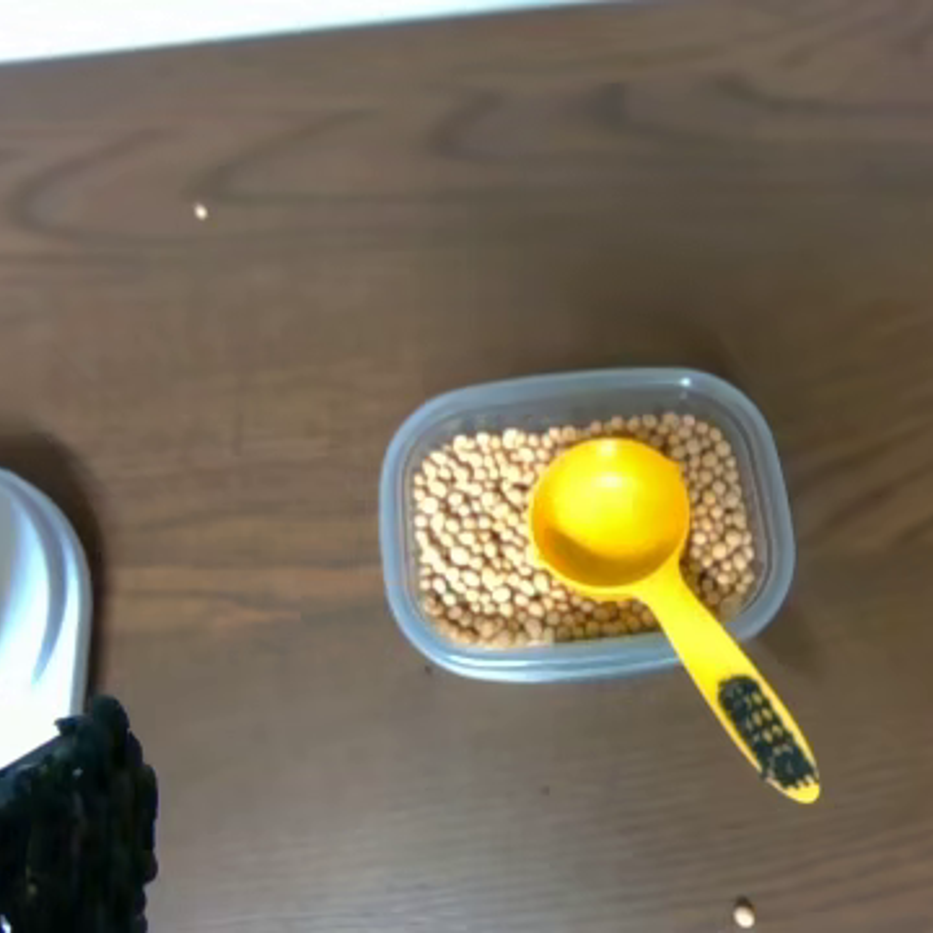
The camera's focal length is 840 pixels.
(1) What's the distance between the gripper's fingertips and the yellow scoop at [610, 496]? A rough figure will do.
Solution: 25cm
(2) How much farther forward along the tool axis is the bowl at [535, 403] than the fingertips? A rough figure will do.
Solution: 26cm
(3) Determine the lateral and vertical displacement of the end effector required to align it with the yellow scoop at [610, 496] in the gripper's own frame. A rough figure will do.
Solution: right 3cm; down 8cm
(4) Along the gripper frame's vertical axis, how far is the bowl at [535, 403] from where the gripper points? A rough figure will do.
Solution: down 5cm
